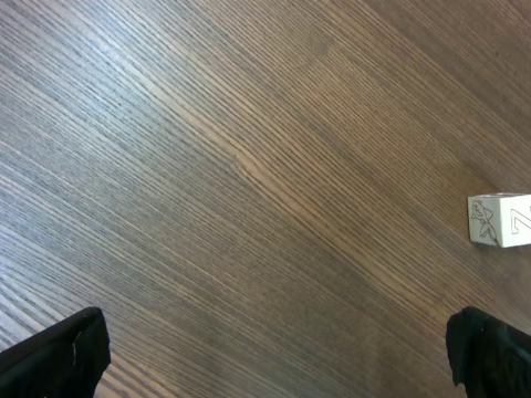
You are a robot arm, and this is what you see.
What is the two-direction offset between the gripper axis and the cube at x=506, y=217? Move the gripper 5.2in right and 1.2in down.
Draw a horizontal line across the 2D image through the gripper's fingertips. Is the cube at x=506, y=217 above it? Yes.
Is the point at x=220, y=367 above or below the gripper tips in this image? In the image, the point at x=220, y=367 is below the gripper tips.
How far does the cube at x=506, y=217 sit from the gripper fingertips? My estimate: 7.0in.
